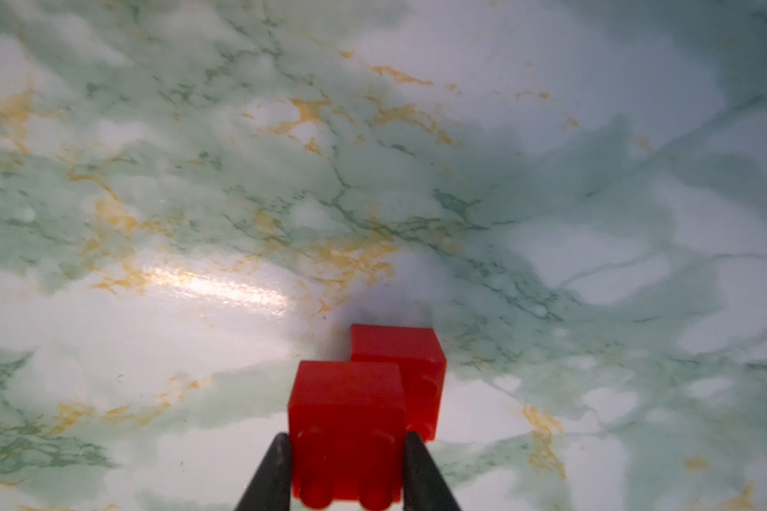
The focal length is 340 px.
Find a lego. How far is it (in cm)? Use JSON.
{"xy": [345, 406], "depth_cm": 8.3}
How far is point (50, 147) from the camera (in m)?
0.111
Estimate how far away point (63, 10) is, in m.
0.100
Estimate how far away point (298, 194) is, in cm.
11.4
